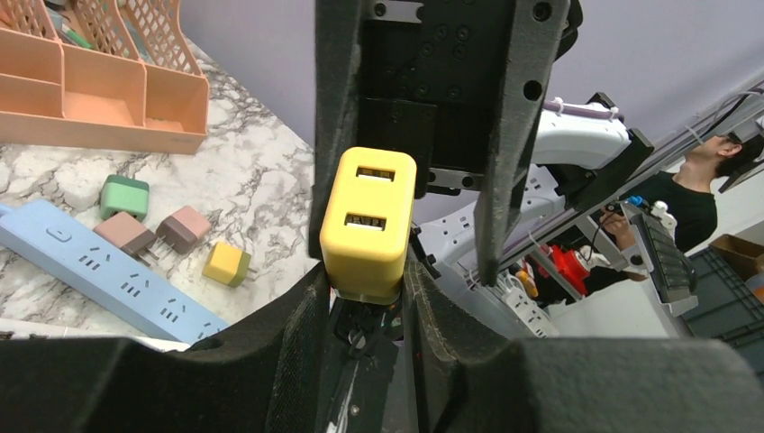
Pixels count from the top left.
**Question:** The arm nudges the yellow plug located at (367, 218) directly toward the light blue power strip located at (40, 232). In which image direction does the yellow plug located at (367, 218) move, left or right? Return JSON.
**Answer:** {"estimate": "left"}

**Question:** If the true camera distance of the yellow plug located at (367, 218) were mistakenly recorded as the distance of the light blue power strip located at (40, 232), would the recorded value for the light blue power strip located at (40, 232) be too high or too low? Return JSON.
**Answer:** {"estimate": "too low"}

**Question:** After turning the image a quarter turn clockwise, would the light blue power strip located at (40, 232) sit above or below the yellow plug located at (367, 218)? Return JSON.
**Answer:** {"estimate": "above"}

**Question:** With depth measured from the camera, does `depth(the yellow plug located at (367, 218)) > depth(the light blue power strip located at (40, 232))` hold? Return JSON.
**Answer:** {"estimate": "no"}

